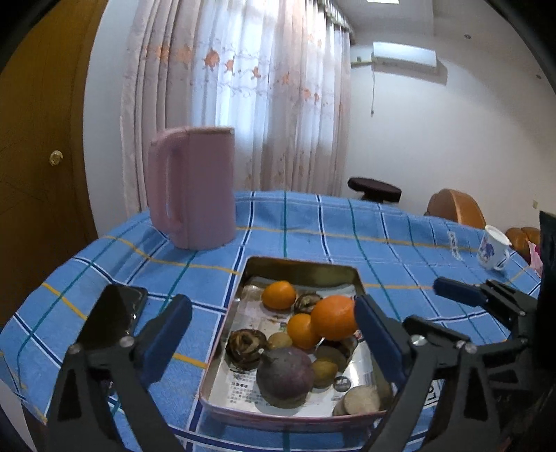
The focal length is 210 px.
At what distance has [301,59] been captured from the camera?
1.208 meters

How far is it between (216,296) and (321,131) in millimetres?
2089

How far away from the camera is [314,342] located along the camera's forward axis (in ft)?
0.629

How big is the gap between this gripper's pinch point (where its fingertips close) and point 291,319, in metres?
0.097

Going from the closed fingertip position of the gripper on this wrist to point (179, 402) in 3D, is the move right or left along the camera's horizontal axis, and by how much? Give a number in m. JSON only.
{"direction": "left", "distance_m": 0.083}

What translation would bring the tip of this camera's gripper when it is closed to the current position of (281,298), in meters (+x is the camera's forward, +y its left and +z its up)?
(0.113, -0.011, -0.036)

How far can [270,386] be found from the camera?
13.3 cm

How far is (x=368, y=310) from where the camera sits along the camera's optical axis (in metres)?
0.093

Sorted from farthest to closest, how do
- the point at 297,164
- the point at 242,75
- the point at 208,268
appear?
the point at 297,164 → the point at 242,75 → the point at 208,268

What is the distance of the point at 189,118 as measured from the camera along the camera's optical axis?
32.92 inches

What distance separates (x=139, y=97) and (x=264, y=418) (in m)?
0.959

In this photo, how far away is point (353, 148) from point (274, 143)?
4.863ft

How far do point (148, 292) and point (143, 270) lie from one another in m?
0.056

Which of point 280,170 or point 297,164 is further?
point 297,164

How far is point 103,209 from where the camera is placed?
2.357 feet

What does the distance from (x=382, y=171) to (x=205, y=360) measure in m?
2.692

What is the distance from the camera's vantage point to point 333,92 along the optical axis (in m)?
1.739

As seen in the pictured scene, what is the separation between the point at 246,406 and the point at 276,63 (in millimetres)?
1643

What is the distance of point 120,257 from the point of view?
28.4 centimetres

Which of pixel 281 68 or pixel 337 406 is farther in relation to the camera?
pixel 281 68

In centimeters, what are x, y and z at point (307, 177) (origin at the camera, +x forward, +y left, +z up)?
(183.7, -31.7, 54.1)

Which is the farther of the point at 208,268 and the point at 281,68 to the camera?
the point at 281,68

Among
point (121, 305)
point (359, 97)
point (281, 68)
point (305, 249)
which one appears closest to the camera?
point (121, 305)

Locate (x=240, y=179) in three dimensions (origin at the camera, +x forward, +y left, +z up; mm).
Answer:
(1270, 194, 358)

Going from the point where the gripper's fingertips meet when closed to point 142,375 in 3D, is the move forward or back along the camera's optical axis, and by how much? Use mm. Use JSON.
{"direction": "back", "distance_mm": 77}

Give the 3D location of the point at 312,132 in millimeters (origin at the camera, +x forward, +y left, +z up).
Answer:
(1733, -370, 956)

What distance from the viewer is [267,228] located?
1.473ft
